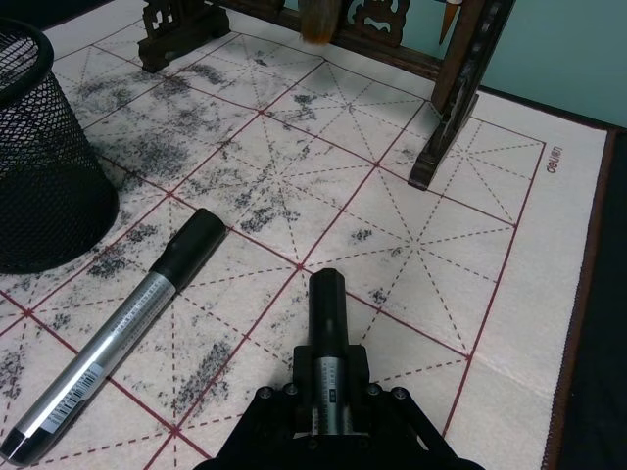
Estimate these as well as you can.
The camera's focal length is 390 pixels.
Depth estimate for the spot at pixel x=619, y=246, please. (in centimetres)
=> About 23.5 centimeters.
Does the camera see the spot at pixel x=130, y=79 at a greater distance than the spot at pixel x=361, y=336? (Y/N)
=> Y
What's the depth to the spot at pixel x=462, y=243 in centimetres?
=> The spot at pixel x=462, y=243 sits about 23.2 centimeters away.
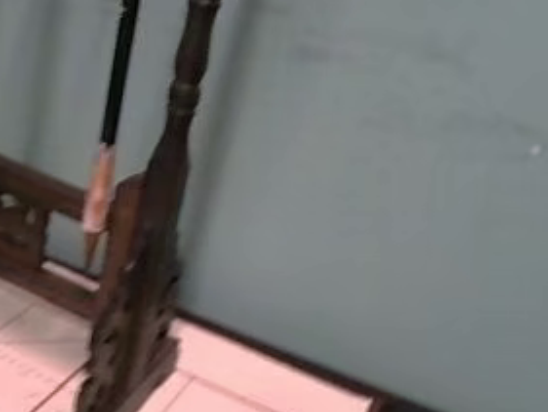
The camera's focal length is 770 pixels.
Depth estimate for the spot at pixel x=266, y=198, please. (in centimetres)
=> About 42.8 centimeters.
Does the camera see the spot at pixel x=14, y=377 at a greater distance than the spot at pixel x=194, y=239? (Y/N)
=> N
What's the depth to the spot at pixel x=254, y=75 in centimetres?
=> The spot at pixel x=254, y=75 sits about 40.8 centimeters away.
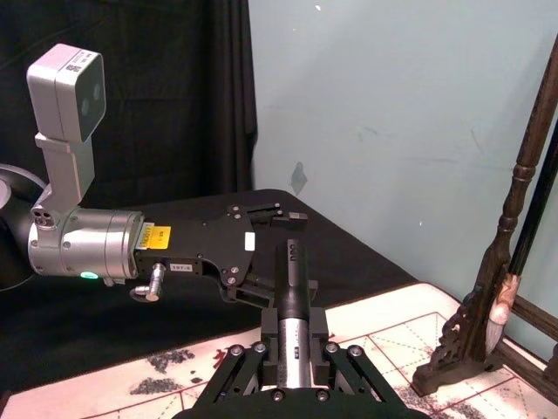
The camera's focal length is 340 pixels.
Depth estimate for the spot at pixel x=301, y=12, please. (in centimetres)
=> About 63.5 centimeters.
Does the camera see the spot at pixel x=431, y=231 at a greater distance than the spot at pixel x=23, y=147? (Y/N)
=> N
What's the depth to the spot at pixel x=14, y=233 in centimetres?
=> The spot at pixel x=14, y=233 sits about 25.7 centimeters away.
